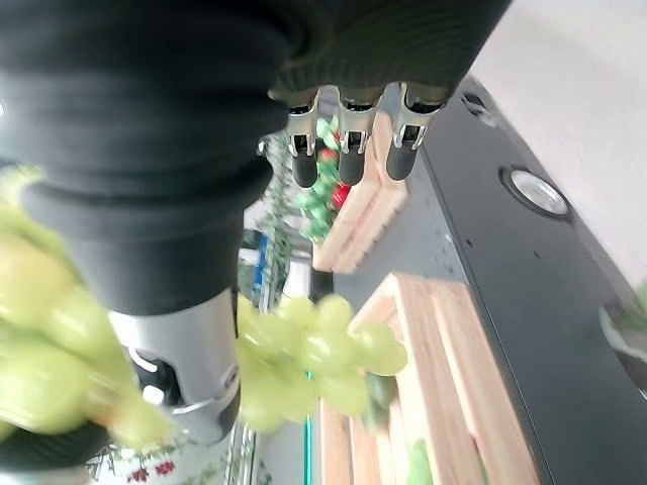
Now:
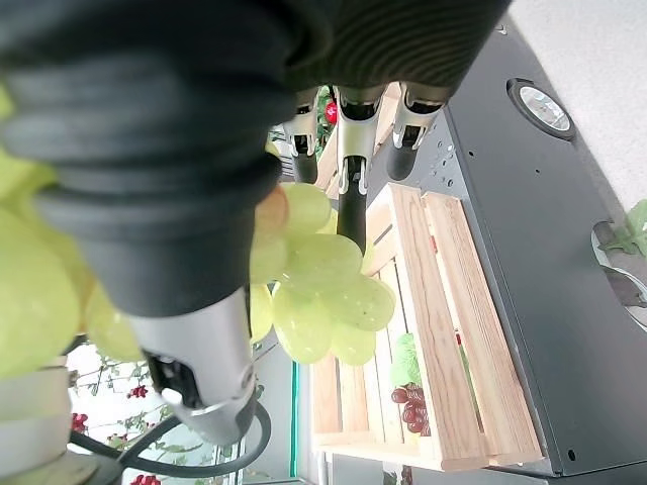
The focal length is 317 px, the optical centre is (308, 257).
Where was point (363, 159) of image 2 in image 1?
moved
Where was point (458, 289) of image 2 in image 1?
[470, 385]
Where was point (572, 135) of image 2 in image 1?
[570, 216]
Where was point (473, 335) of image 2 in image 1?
[491, 440]
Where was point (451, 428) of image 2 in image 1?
out of view
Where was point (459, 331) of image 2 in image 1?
[475, 436]
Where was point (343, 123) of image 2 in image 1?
moved
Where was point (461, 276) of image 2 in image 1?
[472, 370]
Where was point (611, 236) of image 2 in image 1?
[623, 318]
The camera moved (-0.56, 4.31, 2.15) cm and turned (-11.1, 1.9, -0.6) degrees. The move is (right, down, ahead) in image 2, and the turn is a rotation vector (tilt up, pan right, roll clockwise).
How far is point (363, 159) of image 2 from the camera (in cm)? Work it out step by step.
Same point in image 1: it moved, so can't triangulate
Depth ≈ 16.4 cm
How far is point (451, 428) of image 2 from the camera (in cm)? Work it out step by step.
Same point in image 1: out of view, so can't triangulate
Depth ≈ 33.3 cm
